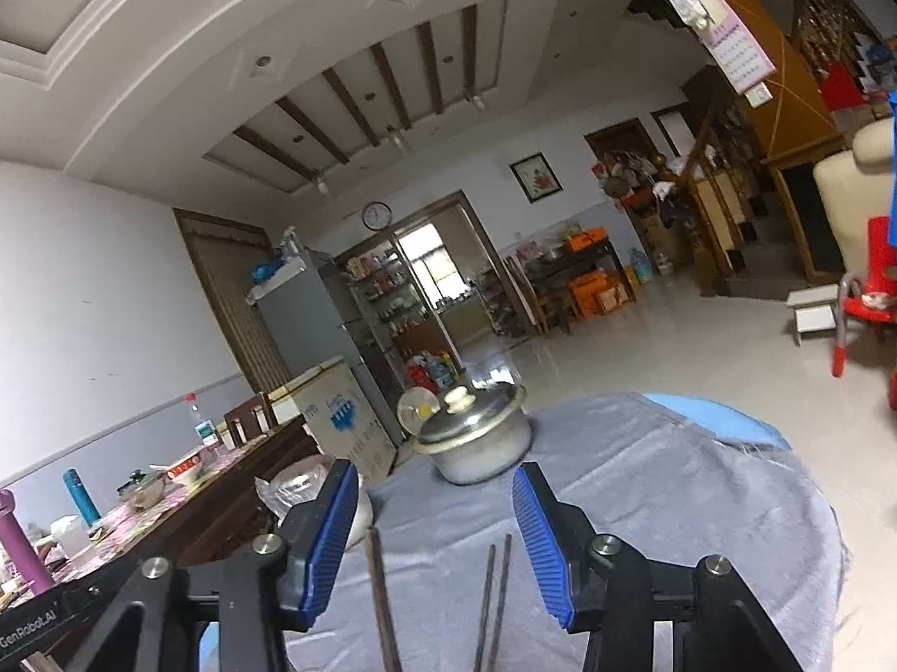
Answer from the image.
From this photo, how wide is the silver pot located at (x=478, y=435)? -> That'd be about 0.202 m.
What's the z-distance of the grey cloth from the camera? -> About 0.393 m.
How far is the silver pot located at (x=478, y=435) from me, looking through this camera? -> The depth is 0.588 m.
